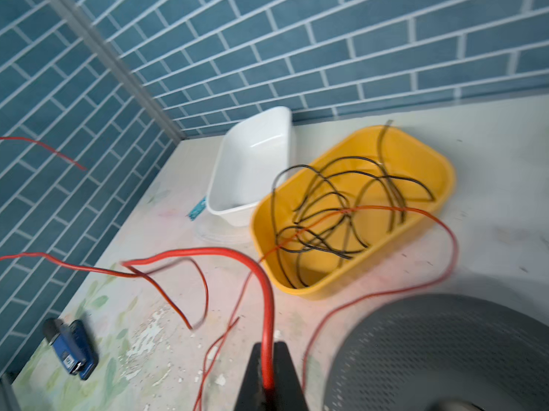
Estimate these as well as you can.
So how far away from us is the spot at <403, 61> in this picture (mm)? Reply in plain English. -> The depth of the spot at <403, 61> is 430 millimeters.
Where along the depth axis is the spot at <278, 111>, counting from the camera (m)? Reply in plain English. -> Looking through the camera, the spot at <278, 111> is about 0.537 meters away.
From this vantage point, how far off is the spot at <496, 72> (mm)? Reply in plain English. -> Relative to the camera, the spot at <496, 72> sits at a depth of 393 millimeters.
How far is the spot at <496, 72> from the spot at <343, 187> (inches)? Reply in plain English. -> Straight-line distance, the spot at <496, 72> to the spot at <343, 187>: 10.9 inches.
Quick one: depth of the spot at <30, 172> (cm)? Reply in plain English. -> The distance from the camera to the spot at <30, 172> is 57.3 centimeters.
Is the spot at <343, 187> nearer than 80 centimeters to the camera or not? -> Yes
